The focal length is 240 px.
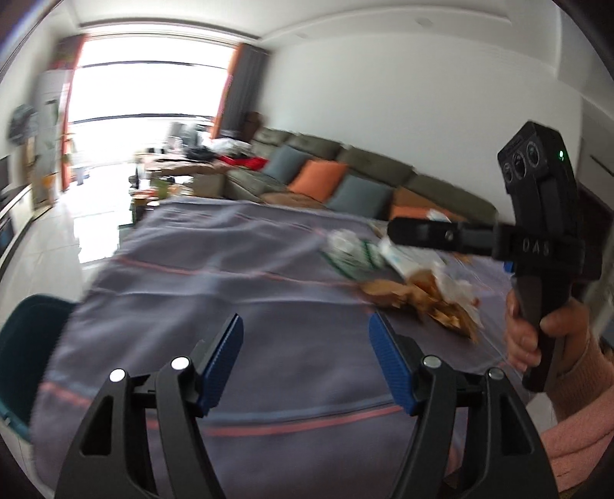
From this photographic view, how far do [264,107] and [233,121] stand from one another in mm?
539

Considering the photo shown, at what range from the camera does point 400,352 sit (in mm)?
80

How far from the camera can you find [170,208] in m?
0.33

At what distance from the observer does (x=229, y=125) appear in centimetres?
310.0

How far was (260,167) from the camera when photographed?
7.739 feet

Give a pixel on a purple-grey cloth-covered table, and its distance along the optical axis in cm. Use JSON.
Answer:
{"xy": [230, 276], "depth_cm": 22.2}

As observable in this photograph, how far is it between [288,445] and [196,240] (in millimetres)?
238

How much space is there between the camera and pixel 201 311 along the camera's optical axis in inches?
6.72

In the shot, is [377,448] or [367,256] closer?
[377,448]

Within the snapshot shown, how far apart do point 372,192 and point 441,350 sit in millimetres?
1547

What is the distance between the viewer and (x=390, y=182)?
5.496 feet

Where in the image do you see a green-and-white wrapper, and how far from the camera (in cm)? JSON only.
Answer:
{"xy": [353, 255], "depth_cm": 31.3}

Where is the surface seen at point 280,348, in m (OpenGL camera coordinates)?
(-0.021, -0.070, -0.168)

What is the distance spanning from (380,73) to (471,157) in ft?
3.96

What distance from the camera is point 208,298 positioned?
185mm

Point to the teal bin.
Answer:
(23, 346)

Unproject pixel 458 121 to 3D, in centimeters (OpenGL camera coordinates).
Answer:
(117.0, 104.4, -135.5)

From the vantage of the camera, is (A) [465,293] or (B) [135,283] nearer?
(B) [135,283]

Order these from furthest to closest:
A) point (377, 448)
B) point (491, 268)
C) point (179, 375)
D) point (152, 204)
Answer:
1. point (152, 204)
2. point (491, 268)
3. point (377, 448)
4. point (179, 375)

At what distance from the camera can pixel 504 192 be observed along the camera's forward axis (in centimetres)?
122.6
